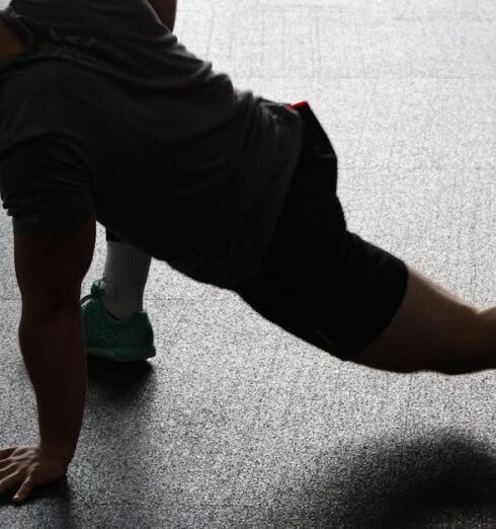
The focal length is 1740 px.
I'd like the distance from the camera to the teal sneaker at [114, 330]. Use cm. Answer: 353 centimeters.
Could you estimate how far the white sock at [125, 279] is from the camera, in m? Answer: 3.49 meters.
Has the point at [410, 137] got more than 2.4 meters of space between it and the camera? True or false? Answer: True.
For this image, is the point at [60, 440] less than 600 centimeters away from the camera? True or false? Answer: True.
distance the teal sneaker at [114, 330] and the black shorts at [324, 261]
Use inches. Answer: 28 inches.
